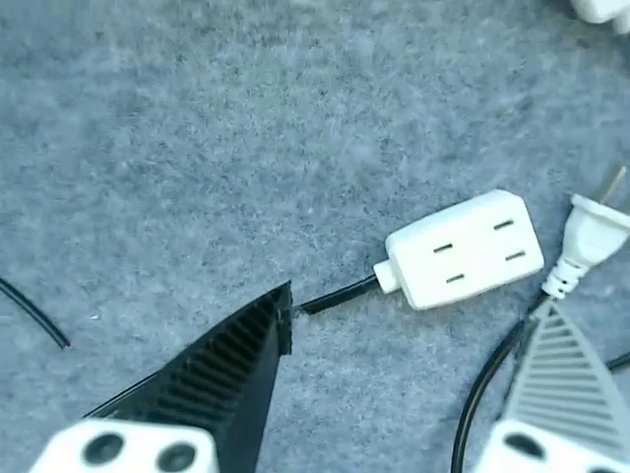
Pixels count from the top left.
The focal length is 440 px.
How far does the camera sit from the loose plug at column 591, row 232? 6.4 inches
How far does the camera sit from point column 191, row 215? 7.1 inches
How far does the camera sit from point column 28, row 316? 7.6 inches
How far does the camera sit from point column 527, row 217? 6.0 inches
